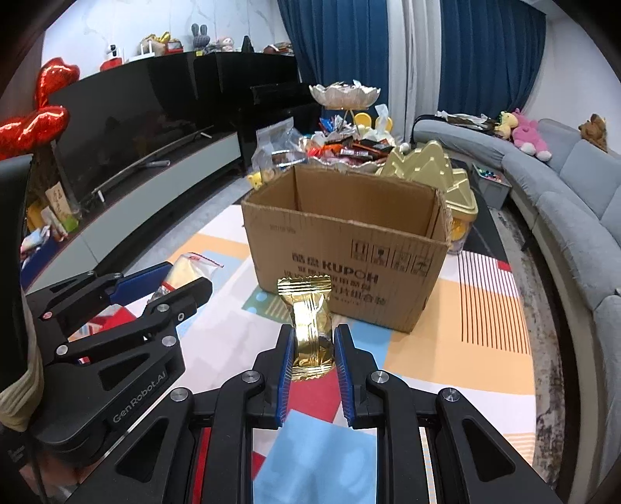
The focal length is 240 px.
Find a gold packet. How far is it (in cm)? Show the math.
Position in the image: (305, 296)
Edges: (303, 277), (310, 378)
Apparent size = sqrt((310 - 303)**2 + (378 - 277)**2) = 101 px
Physical size ~ 5.6 cm
Distance = focal length * physical size / apparent size = 240 * 5.6 / 101 = 13.3 cm
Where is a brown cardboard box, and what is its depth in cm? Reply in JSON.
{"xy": [373, 233], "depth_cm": 21.9}
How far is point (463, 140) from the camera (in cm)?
135.4
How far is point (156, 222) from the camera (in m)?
1.170
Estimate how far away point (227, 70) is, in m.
1.310
